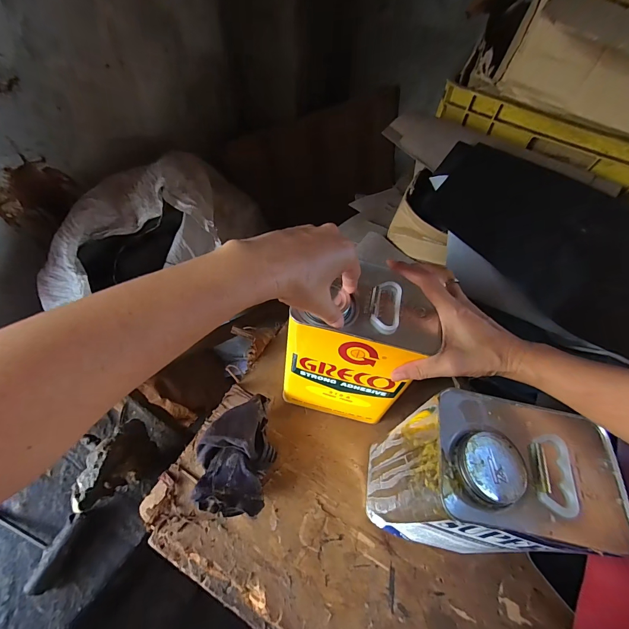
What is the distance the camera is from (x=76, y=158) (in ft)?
2.34

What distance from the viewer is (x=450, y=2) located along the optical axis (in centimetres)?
81.0

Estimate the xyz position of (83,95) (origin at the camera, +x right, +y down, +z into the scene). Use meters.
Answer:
(-0.466, -0.443, 0.677)

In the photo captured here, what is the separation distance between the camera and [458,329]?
0.33 metres

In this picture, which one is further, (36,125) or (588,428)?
(36,125)

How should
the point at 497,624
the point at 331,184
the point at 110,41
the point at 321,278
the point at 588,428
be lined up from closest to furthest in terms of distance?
the point at 321,278
the point at 588,428
the point at 497,624
the point at 110,41
the point at 331,184

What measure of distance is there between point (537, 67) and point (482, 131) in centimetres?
17.4

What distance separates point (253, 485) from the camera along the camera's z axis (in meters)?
0.40

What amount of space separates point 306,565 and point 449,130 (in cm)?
74.0

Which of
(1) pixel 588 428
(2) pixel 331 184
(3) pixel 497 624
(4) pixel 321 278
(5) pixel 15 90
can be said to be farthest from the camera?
(2) pixel 331 184

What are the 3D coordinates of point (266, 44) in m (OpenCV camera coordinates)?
(-0.128, -0.718, 0.889)

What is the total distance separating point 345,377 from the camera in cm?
40.1

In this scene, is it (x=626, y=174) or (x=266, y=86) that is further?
(x=266, y=86)

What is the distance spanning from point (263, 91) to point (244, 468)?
0.99 metres

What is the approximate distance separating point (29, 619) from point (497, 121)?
1070mm

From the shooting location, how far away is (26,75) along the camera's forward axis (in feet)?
1.90

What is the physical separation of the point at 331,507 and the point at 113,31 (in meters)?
0.95

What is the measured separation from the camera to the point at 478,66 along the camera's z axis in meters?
0.63

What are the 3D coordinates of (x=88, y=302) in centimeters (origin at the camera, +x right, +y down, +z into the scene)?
(-11.4, -0.6, 16.9)

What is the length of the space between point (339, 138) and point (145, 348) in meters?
1.06

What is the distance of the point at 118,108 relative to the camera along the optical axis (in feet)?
2.46

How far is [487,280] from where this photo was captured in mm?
555
